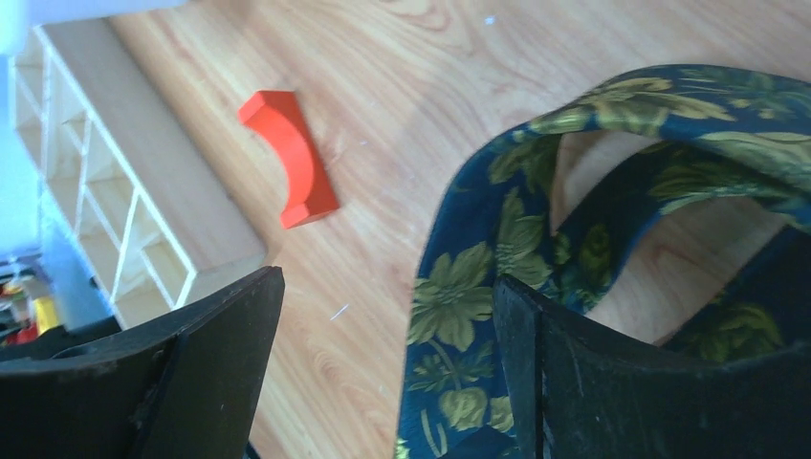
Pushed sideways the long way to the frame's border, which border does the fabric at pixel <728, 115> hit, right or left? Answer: left
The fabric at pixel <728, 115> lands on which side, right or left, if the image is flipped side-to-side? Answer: left
